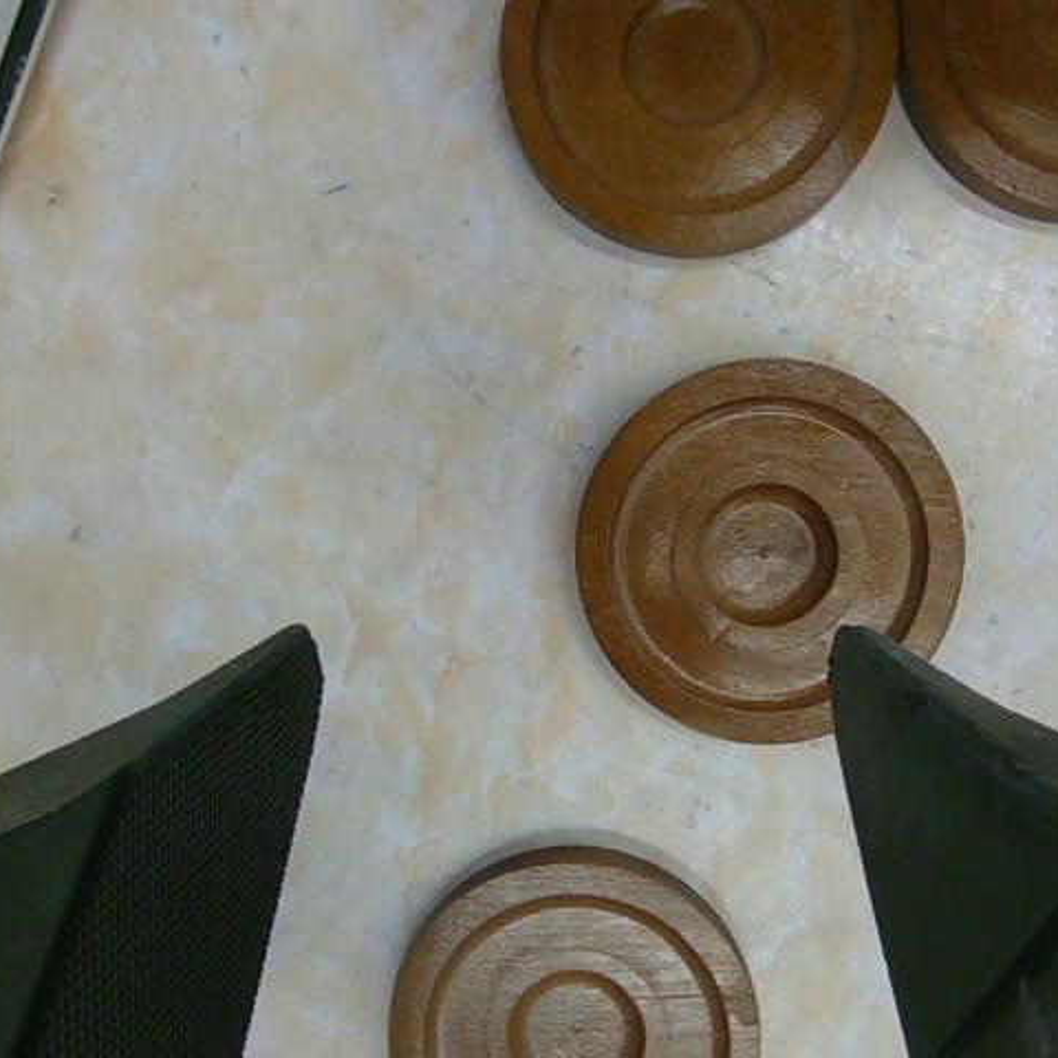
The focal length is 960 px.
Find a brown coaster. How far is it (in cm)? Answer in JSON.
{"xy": [697, 109], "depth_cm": 26.7}
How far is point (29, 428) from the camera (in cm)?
28.4
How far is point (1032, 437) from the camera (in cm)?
27.6
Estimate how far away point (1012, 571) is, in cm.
27.8
